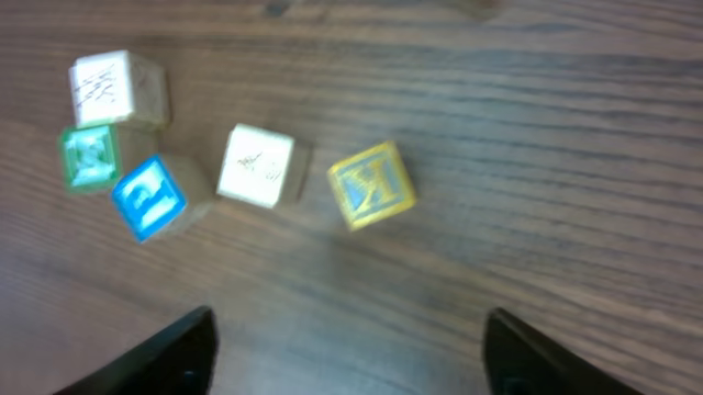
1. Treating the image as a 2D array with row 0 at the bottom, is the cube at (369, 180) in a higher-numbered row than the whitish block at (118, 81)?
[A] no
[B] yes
[A] no
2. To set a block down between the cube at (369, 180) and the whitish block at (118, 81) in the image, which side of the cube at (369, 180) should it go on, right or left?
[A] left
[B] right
[A] left
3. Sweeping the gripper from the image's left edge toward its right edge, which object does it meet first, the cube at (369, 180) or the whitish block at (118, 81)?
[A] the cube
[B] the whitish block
[B] the whitish block
